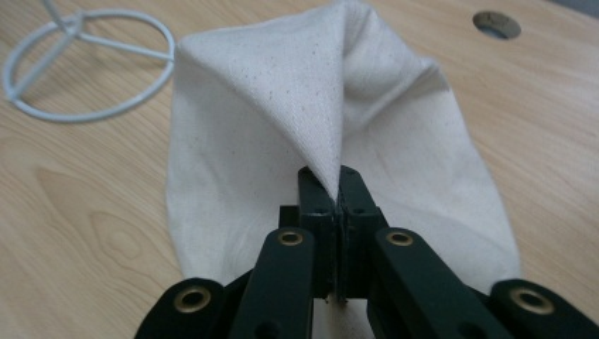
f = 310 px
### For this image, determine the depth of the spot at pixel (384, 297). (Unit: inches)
2.7 inches.

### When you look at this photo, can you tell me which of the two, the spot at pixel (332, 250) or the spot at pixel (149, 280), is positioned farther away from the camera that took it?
The spot at pixel (149, 280).

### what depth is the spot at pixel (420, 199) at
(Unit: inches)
7.6 inches.

